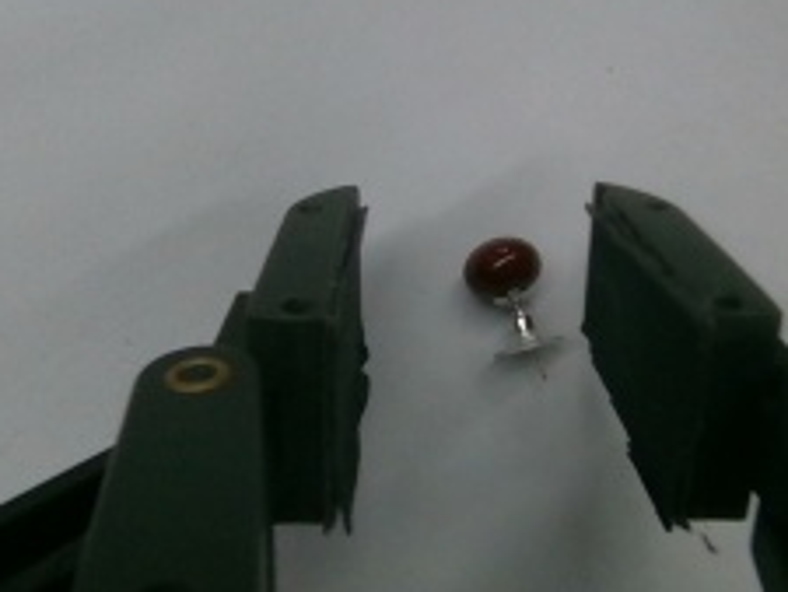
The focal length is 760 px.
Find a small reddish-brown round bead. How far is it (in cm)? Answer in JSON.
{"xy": [502, 267], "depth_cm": 11.1}
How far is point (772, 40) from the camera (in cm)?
13.7
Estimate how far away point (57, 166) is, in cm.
12.3
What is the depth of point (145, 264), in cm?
11.7
